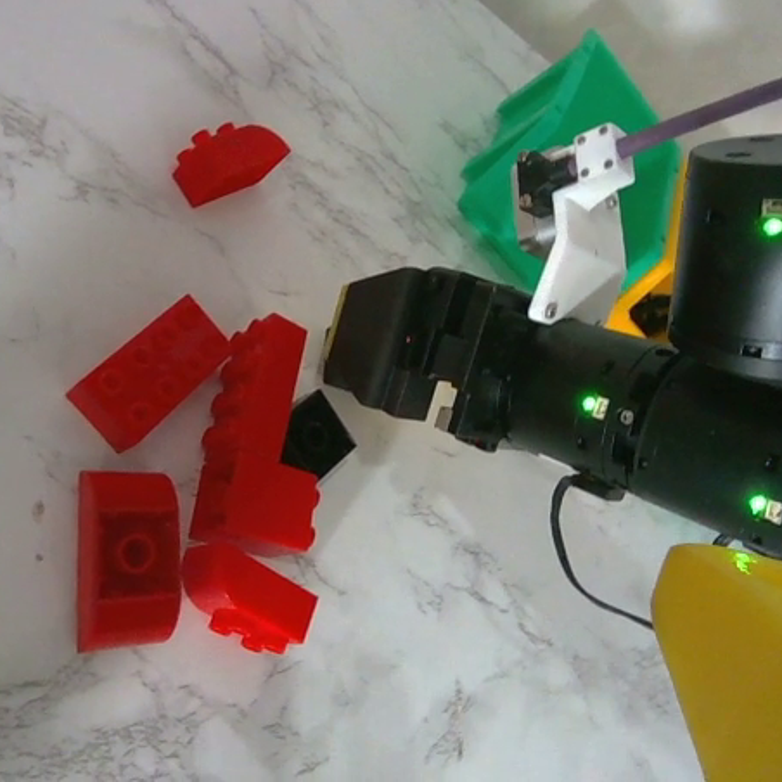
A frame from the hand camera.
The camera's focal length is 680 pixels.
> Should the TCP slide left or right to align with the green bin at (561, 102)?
Right
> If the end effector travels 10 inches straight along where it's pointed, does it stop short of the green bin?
Yes
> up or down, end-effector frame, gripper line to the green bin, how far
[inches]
0.3 inches up
